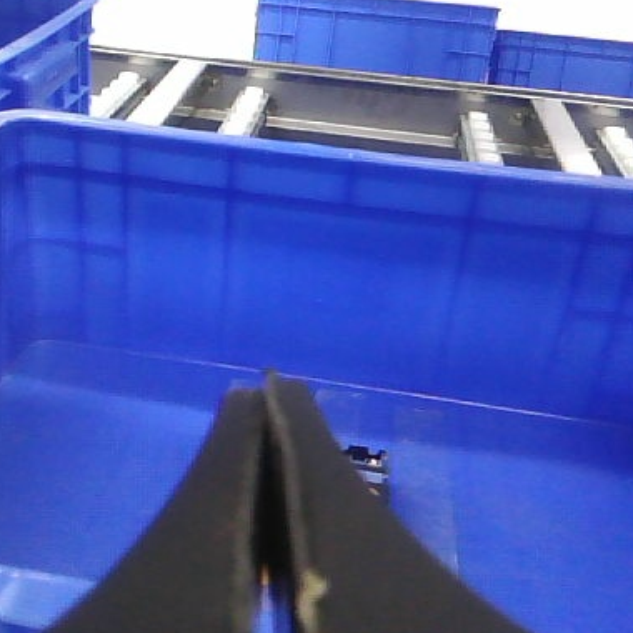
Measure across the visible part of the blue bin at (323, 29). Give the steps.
Actual span ≈ 41.6 cm
Edges: (257, 23), (492, 45)
Apparent span = √((492 − 257)² + (45 − 23)²) = 236 px
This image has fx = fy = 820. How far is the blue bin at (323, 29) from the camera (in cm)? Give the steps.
Depth = focal length × actual span ÷ apparent span = 820 × 41.6 ÷ 236 = 144.5 cm
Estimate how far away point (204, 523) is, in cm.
7.9
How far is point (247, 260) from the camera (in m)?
0.498
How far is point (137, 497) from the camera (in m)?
0.446
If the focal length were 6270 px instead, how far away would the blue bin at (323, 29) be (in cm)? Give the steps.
Depth = focal length × actual span ÷ apparent span = 6270 × 41.6 ÷ 236 = 1105.2 cm
